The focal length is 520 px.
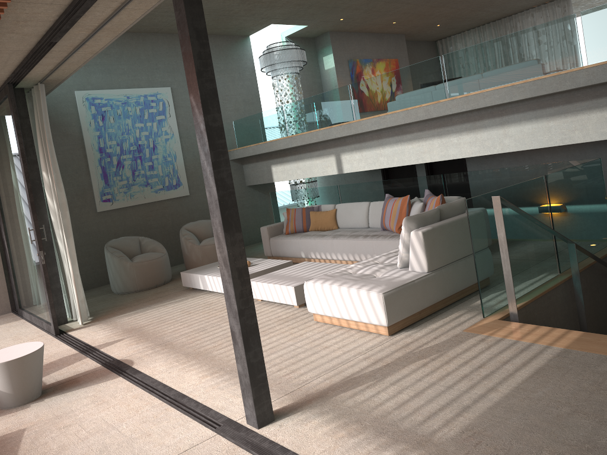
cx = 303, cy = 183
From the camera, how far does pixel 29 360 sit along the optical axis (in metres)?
4.09

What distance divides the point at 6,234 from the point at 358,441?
6.50m

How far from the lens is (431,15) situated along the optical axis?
39.1 feet

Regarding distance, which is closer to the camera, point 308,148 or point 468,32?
point 308,148

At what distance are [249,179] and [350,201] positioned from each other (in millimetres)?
2405

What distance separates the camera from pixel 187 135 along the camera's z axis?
9.98 m

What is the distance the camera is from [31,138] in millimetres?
6400

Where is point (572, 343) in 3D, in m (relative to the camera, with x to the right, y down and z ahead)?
(1.80, 1.07, 3.50)

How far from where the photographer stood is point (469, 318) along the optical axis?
4304mm

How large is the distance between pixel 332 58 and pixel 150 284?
6640mm

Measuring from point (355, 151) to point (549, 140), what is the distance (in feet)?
9.93

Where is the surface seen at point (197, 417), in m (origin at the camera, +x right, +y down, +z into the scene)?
(-0.68, 1.50, 3.36)

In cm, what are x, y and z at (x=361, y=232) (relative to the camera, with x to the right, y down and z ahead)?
(79, 67, 717)

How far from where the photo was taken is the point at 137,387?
4.07 meters

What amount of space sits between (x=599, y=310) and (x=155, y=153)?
288 inches

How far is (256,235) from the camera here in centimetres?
1079

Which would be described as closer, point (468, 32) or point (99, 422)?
point (99, 422)

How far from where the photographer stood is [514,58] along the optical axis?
19.5ft

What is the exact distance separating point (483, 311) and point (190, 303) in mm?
3638

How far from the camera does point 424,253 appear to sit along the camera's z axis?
4488 millimetres

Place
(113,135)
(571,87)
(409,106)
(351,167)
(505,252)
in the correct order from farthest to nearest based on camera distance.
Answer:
(113,135), (351,167), (409,106), (571,87), (505,252)

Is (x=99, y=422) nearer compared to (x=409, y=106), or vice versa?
(x=99, y=422)

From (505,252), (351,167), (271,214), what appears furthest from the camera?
(271,214)
